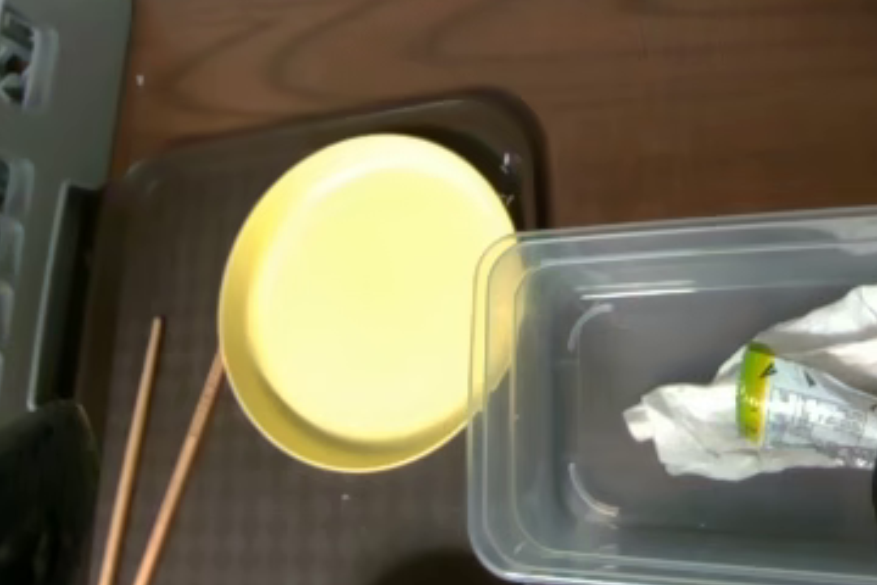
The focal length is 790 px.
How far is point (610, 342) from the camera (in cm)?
40.0
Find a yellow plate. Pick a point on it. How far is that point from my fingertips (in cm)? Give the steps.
Where the fingertips would meet: pixel (473, 475), depth: about 9.5 cm
Yellow plate: pixel (371, 232), depth: about 46.4 cm
Forward = object depth - fingertip depth = 46.4 - 9.5 = 36.9 cm
Right of the fingertips: about -6.1 cm
Down from the fingertips: about -0.6 cm
Total distance = sqrt(forward^2 + right^2 + down^2) = sqrt(36.9^2 + (-6.1)^2 + (-0.6)^2) = 37.4 cm
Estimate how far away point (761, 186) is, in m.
0.403
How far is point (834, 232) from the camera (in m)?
0.320
